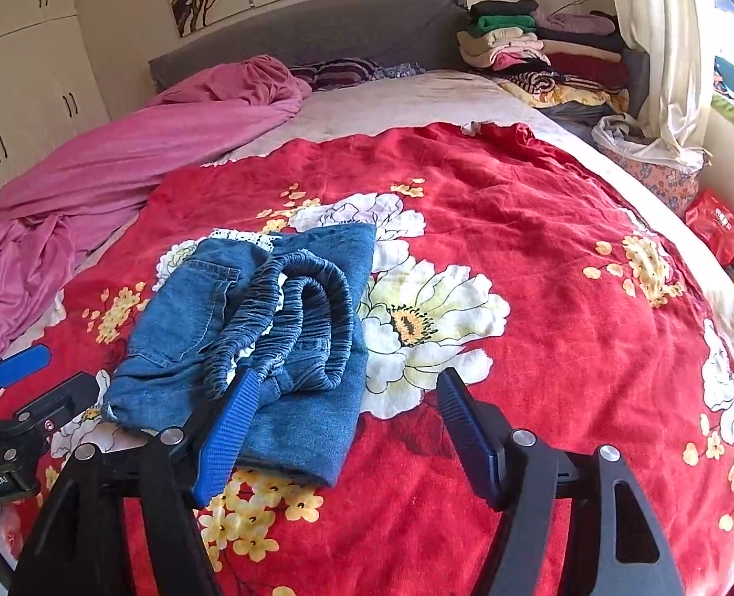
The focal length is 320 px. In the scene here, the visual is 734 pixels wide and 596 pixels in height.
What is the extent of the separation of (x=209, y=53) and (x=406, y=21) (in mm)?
1285

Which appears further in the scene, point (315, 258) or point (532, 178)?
point (532, 178)

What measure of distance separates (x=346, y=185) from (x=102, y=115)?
9.785 ft

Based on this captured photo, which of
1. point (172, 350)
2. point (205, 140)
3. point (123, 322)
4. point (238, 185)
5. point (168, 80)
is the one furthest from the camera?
point (168, 80)

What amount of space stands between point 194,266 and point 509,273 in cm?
27.1

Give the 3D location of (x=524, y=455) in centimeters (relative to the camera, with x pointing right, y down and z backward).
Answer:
(4.1, 4.0, -6.8)

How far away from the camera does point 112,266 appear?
0.369 m

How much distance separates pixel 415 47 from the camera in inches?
57.50

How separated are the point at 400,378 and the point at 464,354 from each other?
0.045 m

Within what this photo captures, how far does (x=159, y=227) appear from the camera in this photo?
0.470 m

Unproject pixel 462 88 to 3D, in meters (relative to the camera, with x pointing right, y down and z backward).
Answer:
(0.364, -0.766, -0.969)

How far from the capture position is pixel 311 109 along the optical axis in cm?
103.8

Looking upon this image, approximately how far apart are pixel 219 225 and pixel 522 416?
42.3 centimetres

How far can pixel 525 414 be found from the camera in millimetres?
168

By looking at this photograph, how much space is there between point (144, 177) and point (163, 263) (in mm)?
420

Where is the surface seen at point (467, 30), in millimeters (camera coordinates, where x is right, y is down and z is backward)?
(618, -1549, -1326)

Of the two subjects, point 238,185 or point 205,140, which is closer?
point 238,185

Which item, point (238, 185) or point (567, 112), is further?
point (567, 112)

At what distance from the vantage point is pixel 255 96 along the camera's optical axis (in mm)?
872

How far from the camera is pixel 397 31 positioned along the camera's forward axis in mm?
1405

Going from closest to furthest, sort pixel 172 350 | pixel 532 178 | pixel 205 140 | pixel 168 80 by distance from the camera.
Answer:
1. pixel 172 350
2. pixel 532 178
3. pixel 205 140
4. pixel 168 80

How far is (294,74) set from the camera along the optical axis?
4.843 ft

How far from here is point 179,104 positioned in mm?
634
